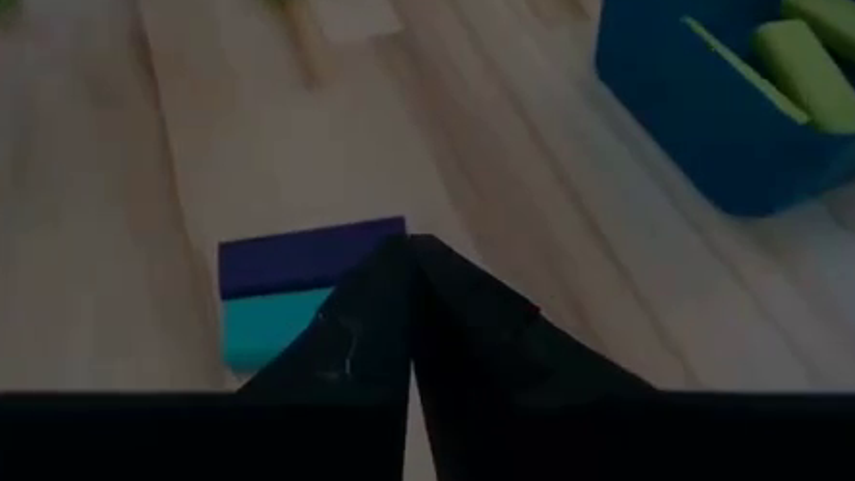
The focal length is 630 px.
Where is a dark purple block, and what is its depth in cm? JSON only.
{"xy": [286, 263], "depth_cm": 24.8}
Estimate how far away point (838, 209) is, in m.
0.260
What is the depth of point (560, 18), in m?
0.340
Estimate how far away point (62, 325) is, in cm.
25.2
